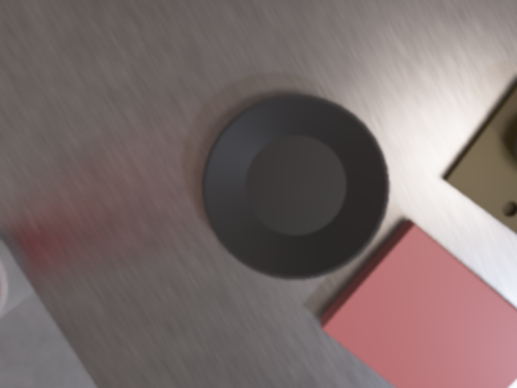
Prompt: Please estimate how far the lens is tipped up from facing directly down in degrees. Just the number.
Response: 10

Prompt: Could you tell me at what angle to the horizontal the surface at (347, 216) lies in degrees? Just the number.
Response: 30

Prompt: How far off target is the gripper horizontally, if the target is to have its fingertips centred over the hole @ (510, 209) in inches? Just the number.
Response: 6.8

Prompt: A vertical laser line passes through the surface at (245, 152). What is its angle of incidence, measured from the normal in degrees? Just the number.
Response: 30

